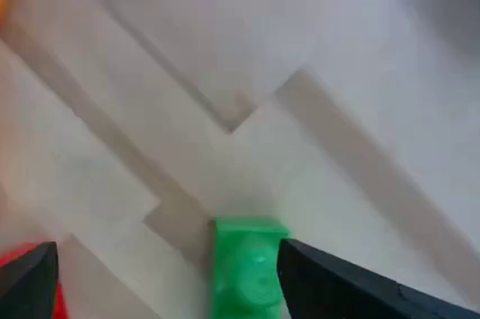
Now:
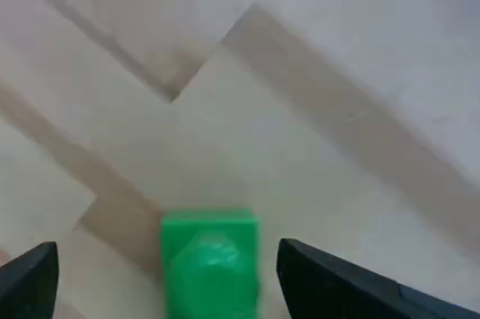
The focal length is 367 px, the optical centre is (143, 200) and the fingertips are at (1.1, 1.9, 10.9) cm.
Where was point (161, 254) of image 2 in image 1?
[214, 251]
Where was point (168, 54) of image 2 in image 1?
[230, 98]
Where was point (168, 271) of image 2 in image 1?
[219, 264]
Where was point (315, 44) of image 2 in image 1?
[343, 105]
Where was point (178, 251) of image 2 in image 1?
[231, 249]
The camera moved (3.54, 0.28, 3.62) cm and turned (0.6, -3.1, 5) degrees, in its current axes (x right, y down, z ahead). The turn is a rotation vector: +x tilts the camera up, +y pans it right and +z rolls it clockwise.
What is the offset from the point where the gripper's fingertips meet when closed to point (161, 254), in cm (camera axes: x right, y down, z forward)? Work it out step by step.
Match in image 1: (214, 251)
Lens distortion: small
Corrected for the turn = (214, 251) rotated by (-0.6, 3.1, -5) degrees = (239, 248)
Parallax in x = 239 - 161 = 78 px
Pixels from centre = 239 - 143 = 96 px
Depth = (focal length × move right - pixels from centre × move ahead) / parallax = (367 × 3.54 - 96 × 3.62) / 78 = (1299.18 - 347.52) / 78 = 951.66 / 78 = 12.2 cm
Right of the camera = (x - centre x) × depth / focal length = (161 - 143) × 12.2 / 367 = 0.6 cm
Down from the camera = (y - centre y) × depth / focal length = (254 - 200) × 12.2 / 367 = 1.8 cm
From the fingertips = (right, down, depth) - fingertips = (0.6, 1.8, 12.2) - (1.1, 1.9, 10.9) = (-0.5, -0.1, 1.3) cm
Is that point where the fingertips would close? maybe
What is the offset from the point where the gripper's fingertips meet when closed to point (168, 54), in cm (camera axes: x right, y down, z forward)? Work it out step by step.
Match in image 1: (230, 98)
Lens distortion: small
Corrected for the turn = (230, 98) rotated by (-0.6, 3.1, -5) degrees = (242, 93)
Parallax in x = 242 - 168 = 74 px
Pixels from centre = 242 - 143 = 99 px
Depth = (focal length × move right - pixels from centre × move ahead) / parallax = (367 × 3.54 - 99 × 3.62) / 74 = (1299.18 - 358.38) / 74 = 940.8 / 74 = 12.7 cm
Right of the camera = (x - centre x) × depth / focal length = (168 - 143) × 12.7 / 367 = 0.9 cm
Down from the camera = (y - centre y) × depth / focal length = (54 - 200) × 12.7 / 367 = -5.1 cm
From the fingertips = (right, down, depth) - fingertips = (0.9, -5.1, 12.7) - (1.1, 1.9, 10.9) = (-0.2, -7.0, 1.8) cm
Is that point where the fingertips would close? no
